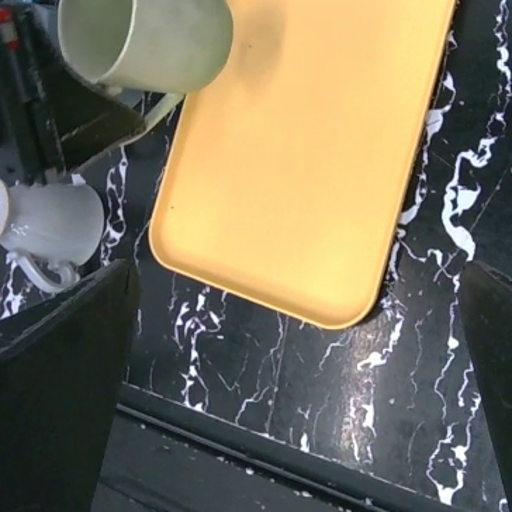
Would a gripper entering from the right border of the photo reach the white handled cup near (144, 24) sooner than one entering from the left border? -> no
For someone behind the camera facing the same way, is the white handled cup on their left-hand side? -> yes
